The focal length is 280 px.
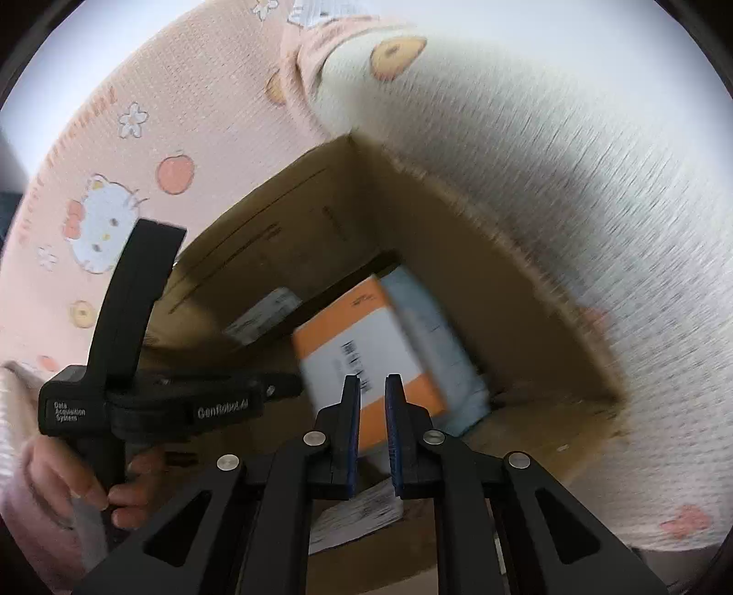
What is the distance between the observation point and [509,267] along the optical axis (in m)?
0.119

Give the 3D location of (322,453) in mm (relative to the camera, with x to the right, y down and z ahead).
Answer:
(-12, 43, 74)

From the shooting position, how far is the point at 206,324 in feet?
0.775

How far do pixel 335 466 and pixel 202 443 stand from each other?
0.242 metres

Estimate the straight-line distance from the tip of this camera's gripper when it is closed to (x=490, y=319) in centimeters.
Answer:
8.4

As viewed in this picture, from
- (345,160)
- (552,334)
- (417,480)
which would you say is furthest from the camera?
(345,160)

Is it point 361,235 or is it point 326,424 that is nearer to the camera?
point 326,424

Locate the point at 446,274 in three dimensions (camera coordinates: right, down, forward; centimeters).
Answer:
(5.3, -2.2, 18.0)

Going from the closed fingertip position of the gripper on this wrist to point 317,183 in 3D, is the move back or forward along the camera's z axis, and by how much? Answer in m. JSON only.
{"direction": "forward", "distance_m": 0.060}

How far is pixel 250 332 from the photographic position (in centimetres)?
27.1

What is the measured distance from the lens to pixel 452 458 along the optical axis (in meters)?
0.067

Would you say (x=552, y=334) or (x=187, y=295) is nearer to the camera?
(x=552, y=334)

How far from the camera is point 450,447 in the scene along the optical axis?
72mm

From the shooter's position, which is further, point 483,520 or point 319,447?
point 319,447

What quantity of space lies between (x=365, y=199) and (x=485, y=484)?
0.208 metres

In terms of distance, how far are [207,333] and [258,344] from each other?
6.1 cm

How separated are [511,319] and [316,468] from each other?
0.395ft

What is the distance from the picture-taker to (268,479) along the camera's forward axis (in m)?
0.061

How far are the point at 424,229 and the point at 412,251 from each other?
3.6 centimetres

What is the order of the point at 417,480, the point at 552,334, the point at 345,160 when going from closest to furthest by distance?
the point at 417,480
the point at 552,334
the point at 345,160

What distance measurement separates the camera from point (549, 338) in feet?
0.376

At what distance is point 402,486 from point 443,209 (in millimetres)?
132

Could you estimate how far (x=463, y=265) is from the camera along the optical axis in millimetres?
156

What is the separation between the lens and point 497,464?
0.068 m

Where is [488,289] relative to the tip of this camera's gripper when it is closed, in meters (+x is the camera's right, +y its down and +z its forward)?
(0.066, -0.047, 0.016)

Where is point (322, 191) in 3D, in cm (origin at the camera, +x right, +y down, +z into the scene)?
(-3.2, -8.6, 19.6)

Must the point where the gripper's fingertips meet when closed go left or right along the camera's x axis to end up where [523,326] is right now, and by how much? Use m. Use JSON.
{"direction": "right", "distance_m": 0.080}
